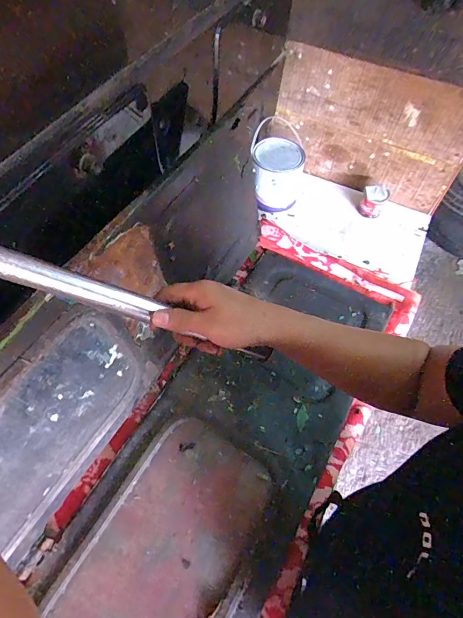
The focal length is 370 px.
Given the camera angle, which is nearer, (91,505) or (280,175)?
(91,505)

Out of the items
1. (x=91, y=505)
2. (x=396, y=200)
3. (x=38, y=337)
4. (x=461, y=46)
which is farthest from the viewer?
(x=396, y=200)

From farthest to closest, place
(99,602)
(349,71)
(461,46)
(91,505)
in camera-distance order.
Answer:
(349,71), (461,46), (91,505), (99,602)

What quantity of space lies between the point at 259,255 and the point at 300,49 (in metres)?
0.51

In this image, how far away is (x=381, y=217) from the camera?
1.11 metres

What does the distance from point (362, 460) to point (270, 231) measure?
3.078ft

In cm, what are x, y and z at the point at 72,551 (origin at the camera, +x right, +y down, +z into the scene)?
(-27.2, 41.3, 63.7)

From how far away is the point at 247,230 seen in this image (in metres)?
0.91

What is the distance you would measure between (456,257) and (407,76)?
1.21 metres

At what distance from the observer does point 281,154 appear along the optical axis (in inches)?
40.45

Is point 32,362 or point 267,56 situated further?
point 267,56

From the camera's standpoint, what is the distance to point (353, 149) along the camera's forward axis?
3.472ft

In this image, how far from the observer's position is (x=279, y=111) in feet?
3.51

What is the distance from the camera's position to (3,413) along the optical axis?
48.5cm

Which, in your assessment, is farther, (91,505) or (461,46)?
(461,46)

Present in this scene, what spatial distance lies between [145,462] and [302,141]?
3.154 ft

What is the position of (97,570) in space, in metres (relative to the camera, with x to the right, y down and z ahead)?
(-0.225, 0.439, 0.626)

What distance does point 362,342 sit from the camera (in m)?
0.42

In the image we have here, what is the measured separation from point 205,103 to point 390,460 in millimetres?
1314

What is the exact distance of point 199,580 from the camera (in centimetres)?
61.7

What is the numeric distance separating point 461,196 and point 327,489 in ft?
4.69

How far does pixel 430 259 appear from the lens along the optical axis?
1827 mm

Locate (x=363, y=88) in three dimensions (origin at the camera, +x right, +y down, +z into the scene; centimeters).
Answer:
(32.7, -54.6, 92.7)
